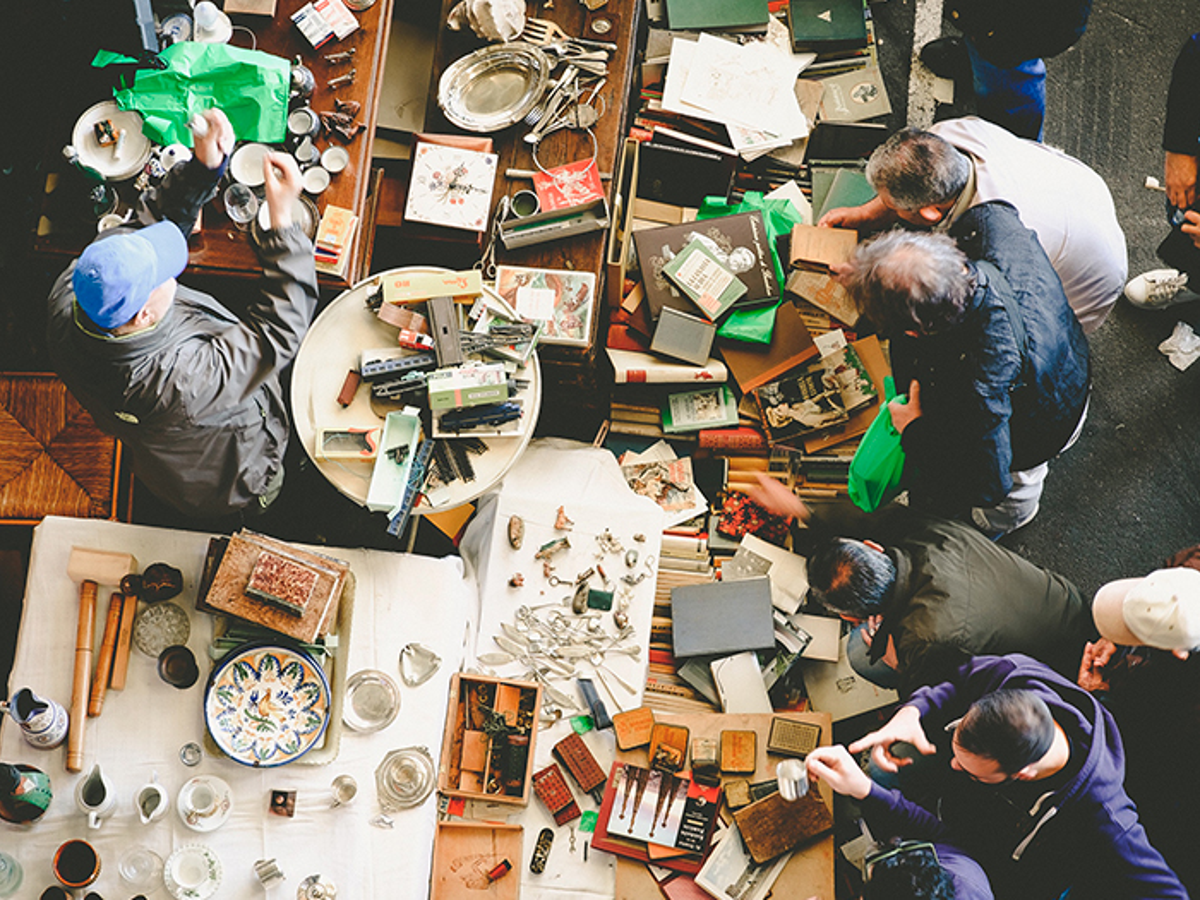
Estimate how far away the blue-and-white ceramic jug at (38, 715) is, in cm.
363.5
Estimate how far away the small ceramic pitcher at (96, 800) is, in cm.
369.5
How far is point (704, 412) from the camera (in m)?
4.621
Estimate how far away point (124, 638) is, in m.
3.854
